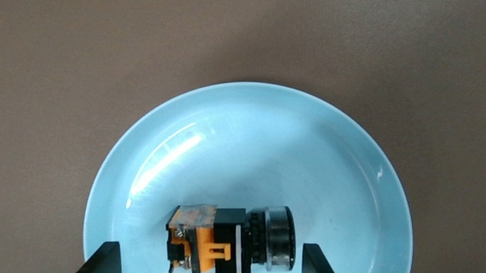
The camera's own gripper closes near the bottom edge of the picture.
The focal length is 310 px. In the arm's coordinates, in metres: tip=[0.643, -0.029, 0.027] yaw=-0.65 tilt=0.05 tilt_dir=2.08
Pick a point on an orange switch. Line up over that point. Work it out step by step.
Orange switch: pixel (225, 247)
Spot straight below the gripper: (211, 260)
Error right in the picture ≈ 0.009 m
Error up in the picture ≈ 0.010 m
Picture right, in the arm's axes = (cos(yaw), sin(yaw)) = (cos(-0.65), sin(-0.65)) = (0.796, -0.605)
Picture up, in the arm's axes = (-sin(yaw), cos(yaw)) = (0.605, 0.796)
Move = error right × picture right + error up × picture up = 0.009 × (0.796, -0.605) + 0.010 × (0.605, 0.796) = (0.013, 0.003) m
Goal = tip + move = (0.643, -0.029) + (0.013, 0.003) = (0.656, -0.026) m
Distance to move = √(0.013² + 0.003²) = 0.013 m
Lined up to begin with (within 0.02 m)? 0.013 < 0.02, so yes
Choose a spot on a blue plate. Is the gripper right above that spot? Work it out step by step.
Blue plate: pixel (357, 156)
Spot straight below the gripper: (211, 260)
Error right in the picture ≈ 0.082 m
Error up in the picture ≈ 0.052 m
Picture right, in the arm's axes = (cos(yaw), sin(yaw)) = (cos(-0.65), sin(-0.65)) = (0.796, -0.605)
Picture up, in the arm's axes = (-sin(yaw), cos(yaw)) = (0.605, 0.796)
Move = error right × picture right + error up × picture up = 0.082 × (0.796, -0.605) + 0.052 × (0.605, 0.796) = (0.097, -0.008) m
Goal = tip + move = (0.643, -0.029) + (0.097, -0.008) = (0.740, -0.037) m
Distance to move = √(0.097² + (-0.008)²) = 0.097 m
Lined up (within 0.02 m)? 0.097 ≥ 0.02, so no
